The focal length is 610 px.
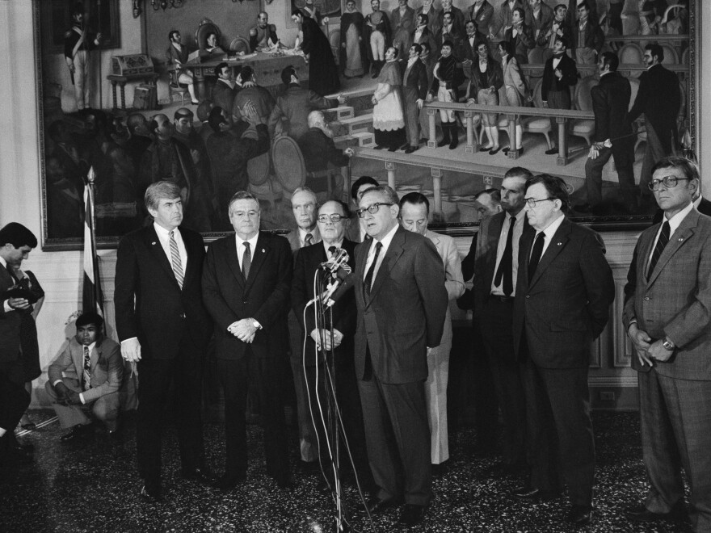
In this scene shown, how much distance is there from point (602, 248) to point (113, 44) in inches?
199

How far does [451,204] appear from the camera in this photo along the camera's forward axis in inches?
208

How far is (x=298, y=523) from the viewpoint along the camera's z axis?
3092mm

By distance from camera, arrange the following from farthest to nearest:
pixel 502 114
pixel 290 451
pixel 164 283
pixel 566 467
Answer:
1. pixel 502 114
2. pixel 290 451
3. pixel 164 283
4. pixel 566 467

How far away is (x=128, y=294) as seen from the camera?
3471 millimetres

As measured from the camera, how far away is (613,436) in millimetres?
4406

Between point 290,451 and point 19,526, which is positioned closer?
point 19,526

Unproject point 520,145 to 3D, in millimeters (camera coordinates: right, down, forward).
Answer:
(1386, -1013, 5152)

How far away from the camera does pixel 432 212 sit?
531 centimetres

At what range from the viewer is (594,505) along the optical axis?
3213 mm

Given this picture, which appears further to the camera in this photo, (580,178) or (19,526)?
(580,178)

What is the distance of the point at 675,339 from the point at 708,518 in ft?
2.69

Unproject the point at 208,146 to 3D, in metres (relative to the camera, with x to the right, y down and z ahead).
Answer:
(-1.38, -1.12, 5.73)

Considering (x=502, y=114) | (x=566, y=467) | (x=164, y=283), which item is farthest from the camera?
(x=502, y=114)

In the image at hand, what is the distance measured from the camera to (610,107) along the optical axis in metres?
4.98

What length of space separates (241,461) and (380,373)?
115 centimetres

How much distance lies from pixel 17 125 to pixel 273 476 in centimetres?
466

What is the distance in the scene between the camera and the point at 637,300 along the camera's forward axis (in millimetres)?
3016

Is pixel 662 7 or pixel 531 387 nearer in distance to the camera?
pixel 531 387

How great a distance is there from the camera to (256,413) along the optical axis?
199 inches

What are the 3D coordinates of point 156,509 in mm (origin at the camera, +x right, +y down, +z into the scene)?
(-1085, 1322, 3346)

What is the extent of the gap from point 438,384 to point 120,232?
144 inches

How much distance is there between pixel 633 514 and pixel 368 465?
142 cm
